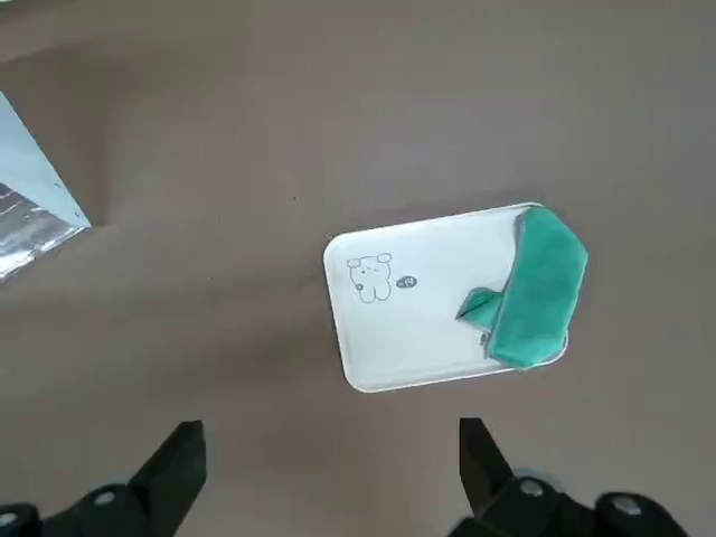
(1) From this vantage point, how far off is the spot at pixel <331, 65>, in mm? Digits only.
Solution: 553
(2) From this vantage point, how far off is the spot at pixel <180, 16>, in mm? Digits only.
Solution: 546
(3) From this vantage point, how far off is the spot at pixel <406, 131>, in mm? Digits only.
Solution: 562
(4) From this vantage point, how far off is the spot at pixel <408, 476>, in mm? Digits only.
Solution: 620
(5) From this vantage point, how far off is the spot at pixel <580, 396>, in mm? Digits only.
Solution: 604
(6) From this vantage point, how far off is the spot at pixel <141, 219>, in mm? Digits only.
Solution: 579
